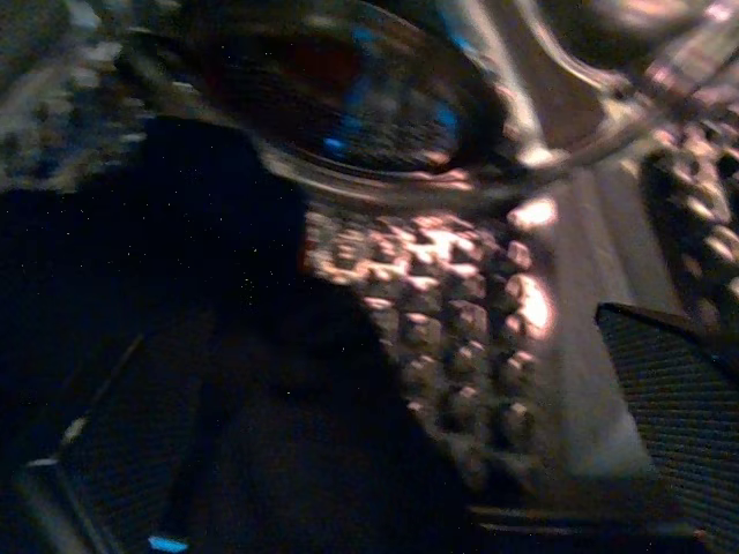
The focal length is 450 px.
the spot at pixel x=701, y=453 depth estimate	6.7cm
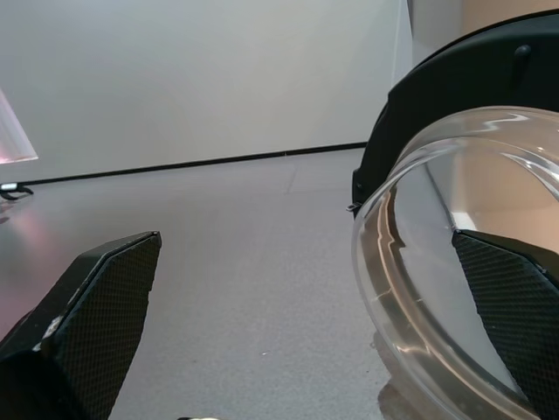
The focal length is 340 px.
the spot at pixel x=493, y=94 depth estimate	23.4cm
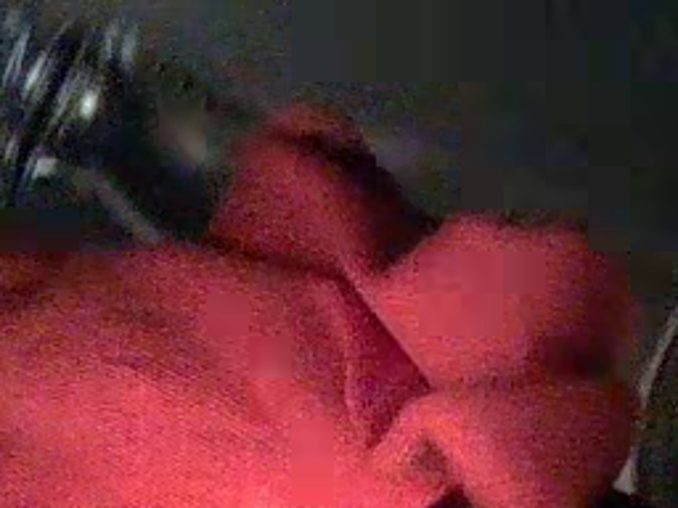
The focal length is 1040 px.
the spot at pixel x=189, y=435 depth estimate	11.5cm
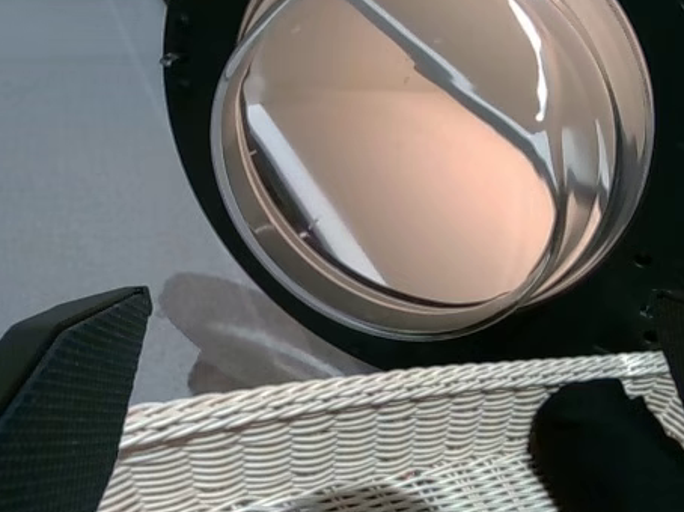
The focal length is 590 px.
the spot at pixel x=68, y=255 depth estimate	82.0cm
